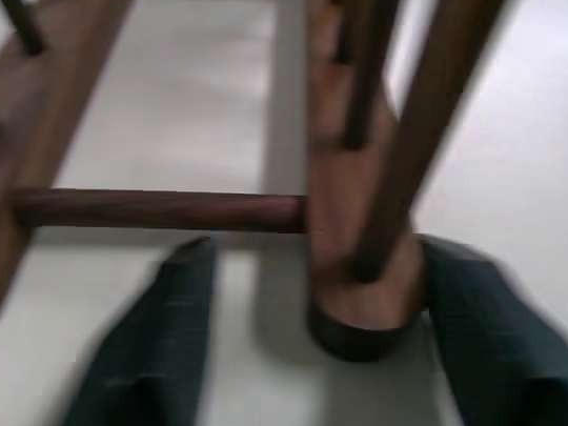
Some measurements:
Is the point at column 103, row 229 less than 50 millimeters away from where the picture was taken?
No
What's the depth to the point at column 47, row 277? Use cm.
9.9 centimeters
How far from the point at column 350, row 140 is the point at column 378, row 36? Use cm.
2.9 centimeters
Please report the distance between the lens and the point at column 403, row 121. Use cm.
6.1 centimeters
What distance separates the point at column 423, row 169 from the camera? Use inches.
2.5 inches
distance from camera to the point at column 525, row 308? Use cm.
7.1 centimeters
